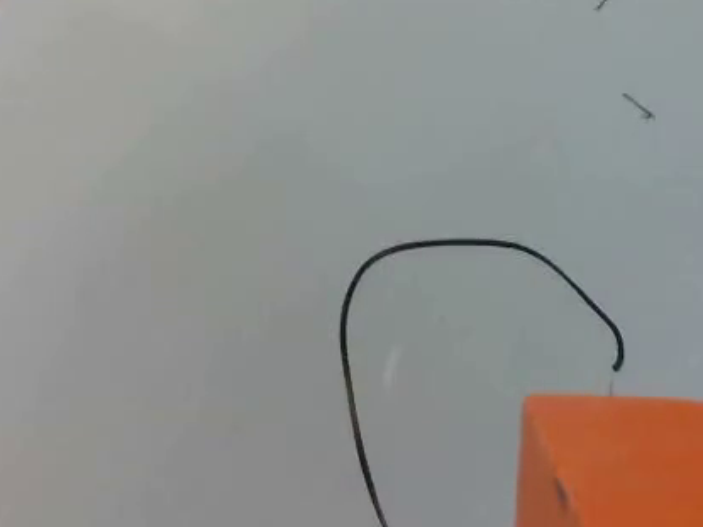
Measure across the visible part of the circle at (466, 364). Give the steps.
Real size ≈ 8.7 cm
Edges: (381, 494), (532, 265)
Size in pixels = √((532 - 381)² + (494 - 265)²) = 274 px
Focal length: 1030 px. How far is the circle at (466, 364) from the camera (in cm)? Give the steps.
Distance = focal length × real size / size in pixels = 1030 × 8.7 / 274 = 32.7 cm
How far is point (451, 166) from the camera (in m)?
0.33
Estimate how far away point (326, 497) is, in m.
0.30
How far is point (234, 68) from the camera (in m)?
0.33
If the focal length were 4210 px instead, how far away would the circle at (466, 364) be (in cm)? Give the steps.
Distance = focal length × real size / size in pixels = 4210 × 8.7 / 274 = 133.7 cm
